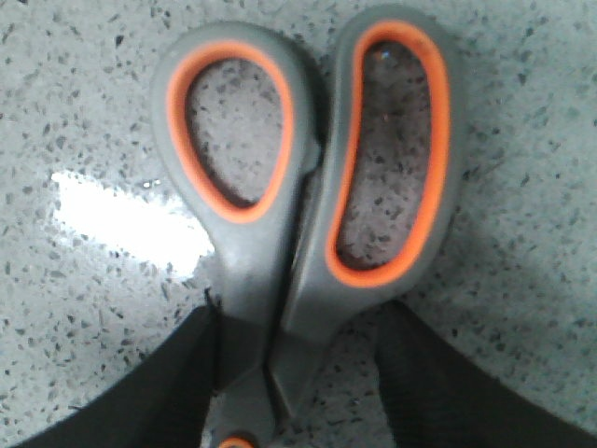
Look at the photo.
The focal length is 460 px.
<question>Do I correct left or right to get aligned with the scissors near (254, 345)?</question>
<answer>Left, no doubt.</answer>
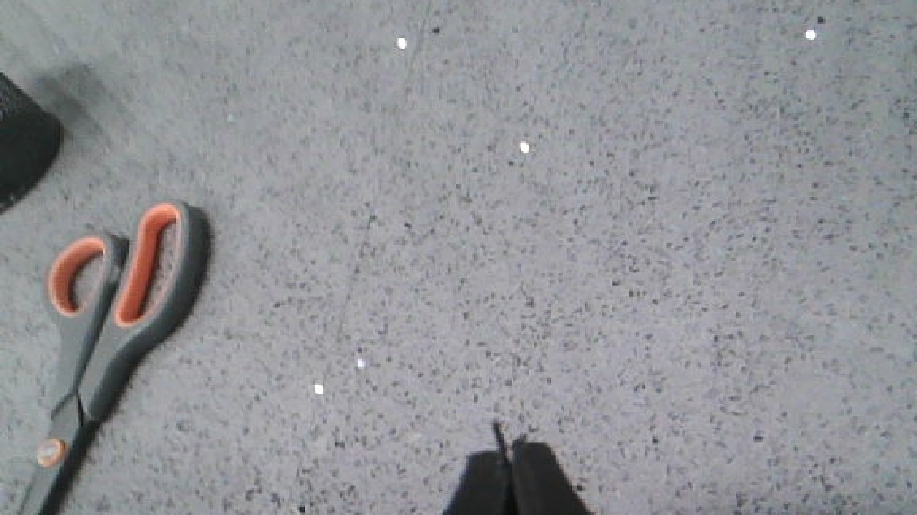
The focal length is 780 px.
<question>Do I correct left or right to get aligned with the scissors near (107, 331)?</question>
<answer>Left, no doubt.</answer>
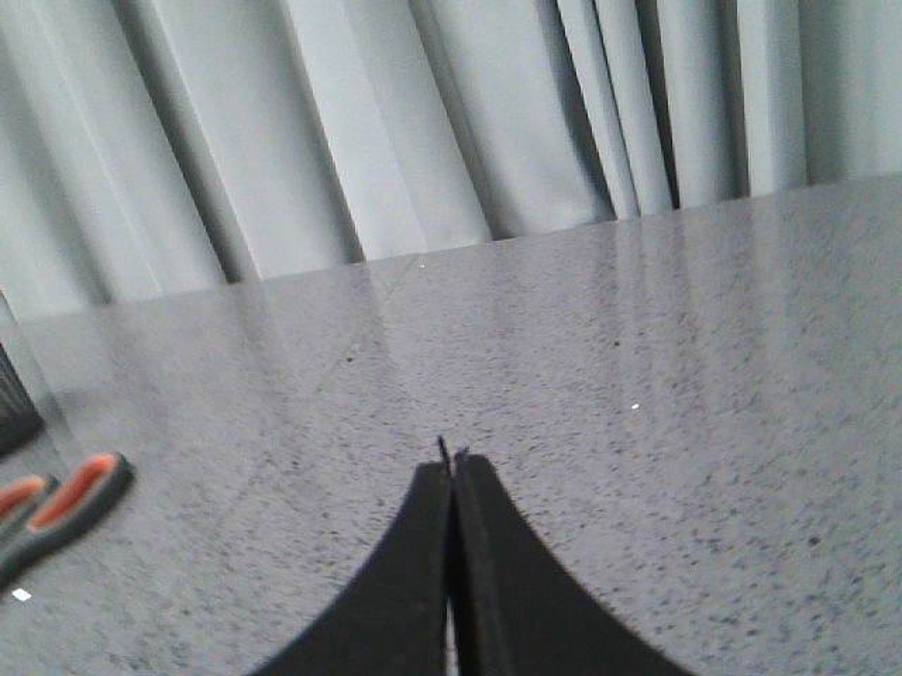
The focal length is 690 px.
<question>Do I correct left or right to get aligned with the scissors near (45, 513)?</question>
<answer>Left, no doubt.</answer>
